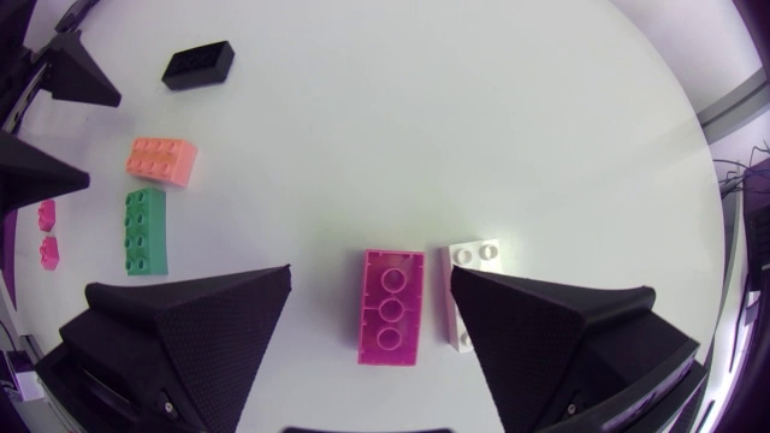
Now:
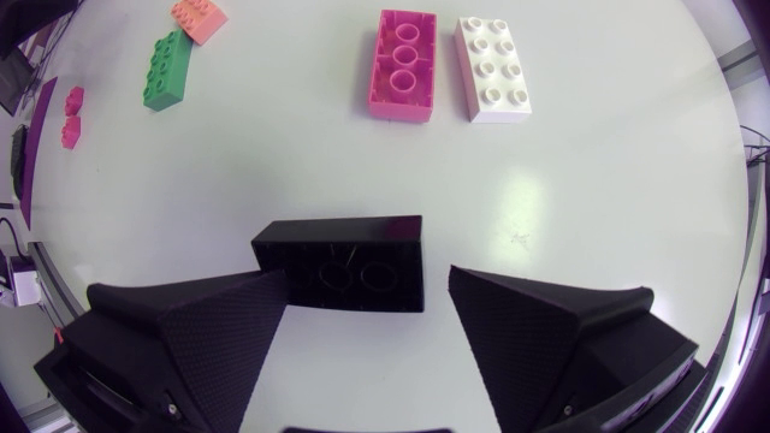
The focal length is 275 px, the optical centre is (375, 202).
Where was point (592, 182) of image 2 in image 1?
hidden
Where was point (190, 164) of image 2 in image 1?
hidden
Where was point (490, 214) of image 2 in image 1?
[462, 407]
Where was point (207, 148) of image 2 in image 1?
hidden
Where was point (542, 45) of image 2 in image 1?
[530, 233]
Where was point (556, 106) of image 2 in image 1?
hidden
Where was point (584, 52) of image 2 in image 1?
[572, 222]
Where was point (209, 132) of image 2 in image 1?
hidden
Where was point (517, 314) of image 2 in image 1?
on the gripper
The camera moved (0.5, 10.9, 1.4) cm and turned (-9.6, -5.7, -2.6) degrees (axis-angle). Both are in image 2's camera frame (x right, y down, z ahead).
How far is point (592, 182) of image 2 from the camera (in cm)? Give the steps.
Same point in image 1: hidden, so can't triangulate
Depth ≈ 13.6 cm
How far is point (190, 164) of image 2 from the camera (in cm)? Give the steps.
Same point in image 1: hidden, so can't triangulate
Depth ≈ 15.7 cm
